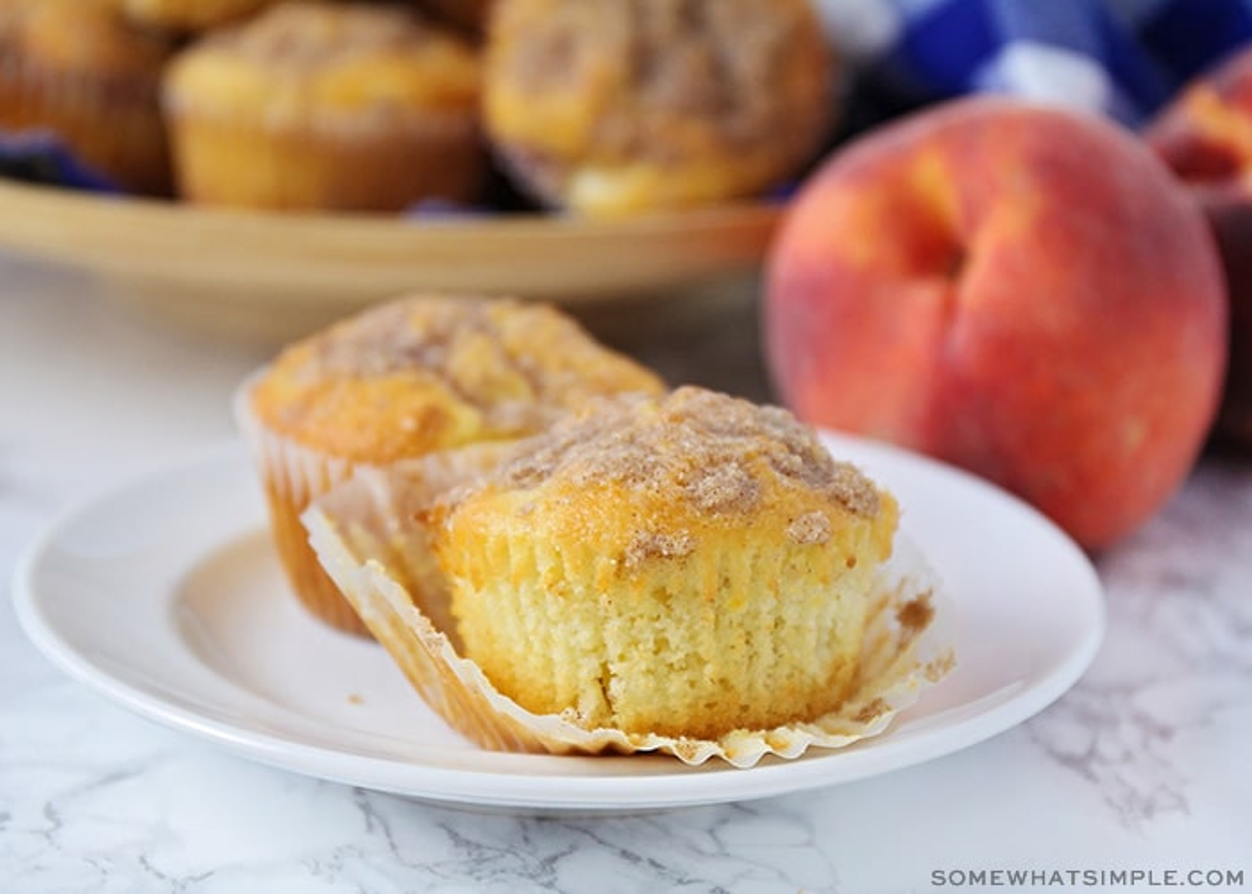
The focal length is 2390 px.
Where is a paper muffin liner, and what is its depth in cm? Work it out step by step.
Pixel: (490, 719)
Edge pixels: (329, 574), (936, 682)
Apparent span = sqrt((936 - 329)^2 + (682 - 574)^2) = 617 px
True span ≈ 9.1 cm
Distance from the camera = focal length * true span / apparent span = 2390 * 9.1 / 617 = 35.2 cm
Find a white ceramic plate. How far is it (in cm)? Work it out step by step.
Pixel: (355, 712)
Edge pixels: (24, 623), (1088, 649)
Apparent span = sqrt((1088 - 24)^2 + (649 - 623)^2) = 1064 px
True span ≈ 16.3 cm
Distance from the camera = focal length * true span / apparent span = 2390 * 16.3 / 1064 = 36.6 cm
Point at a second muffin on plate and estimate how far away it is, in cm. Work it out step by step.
Pixel: (412, 401)
Edge pixels: (262, 469), (580, 329)
Apparent span = sqrt((580 - 262)^2 + (469 - 329)^2) = 347 px
True span ≈ 5.8 cm
Distance from the camera = focal length * true span / apparent span = 2390 * 5.8 / 347 = 39.9 cm
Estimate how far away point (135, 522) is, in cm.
40.6
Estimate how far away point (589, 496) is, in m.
0.333
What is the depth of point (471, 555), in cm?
34.4
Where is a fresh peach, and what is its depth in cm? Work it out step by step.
Pixel: (1007, 306)
Edge pixels: (793, 202), (1215, 406)
Apparent span = sqrt((1215 - 793)^2 + (406 - 202)^2) = 469 px
True span ≈ 8.5 cm
Distance from the camera = focal length * true span / apparent span = 2390 * 8.5 / 469 = 43.3 cm
